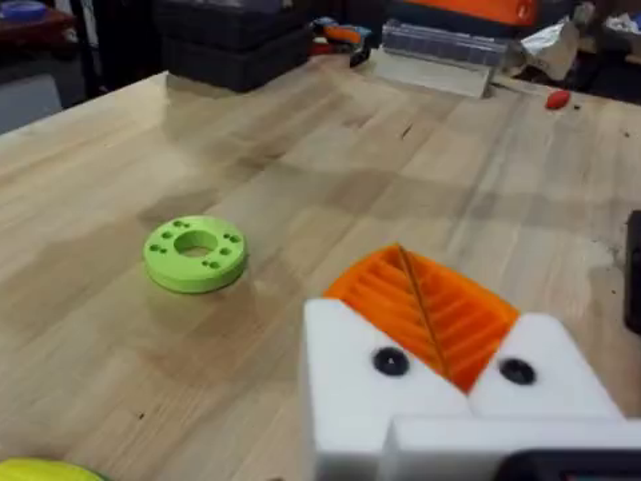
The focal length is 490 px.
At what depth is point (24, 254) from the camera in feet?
1.375

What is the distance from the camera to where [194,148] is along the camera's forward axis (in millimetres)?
604

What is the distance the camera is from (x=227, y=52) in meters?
0.726

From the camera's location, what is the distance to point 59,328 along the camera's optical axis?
35.8cm

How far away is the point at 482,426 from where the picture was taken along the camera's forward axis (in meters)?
0.089

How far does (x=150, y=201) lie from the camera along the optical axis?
1.651 feet

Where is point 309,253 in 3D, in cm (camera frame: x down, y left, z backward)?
(1.2, 1.1, -46.0)

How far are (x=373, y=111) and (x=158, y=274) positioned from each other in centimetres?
46.8

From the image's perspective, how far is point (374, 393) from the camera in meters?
0.103

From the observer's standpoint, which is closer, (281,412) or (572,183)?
(281,412)

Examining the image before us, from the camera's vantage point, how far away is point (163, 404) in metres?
0.317

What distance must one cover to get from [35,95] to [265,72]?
3.498 ft

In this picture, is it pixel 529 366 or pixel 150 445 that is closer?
pixel 529 366

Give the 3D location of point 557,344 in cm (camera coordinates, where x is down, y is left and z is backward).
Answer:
(2.5, -5.7, -12.3)

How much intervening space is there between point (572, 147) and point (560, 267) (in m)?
0.293

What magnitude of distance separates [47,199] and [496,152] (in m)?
0.555

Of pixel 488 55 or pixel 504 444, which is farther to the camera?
pixel 488 55

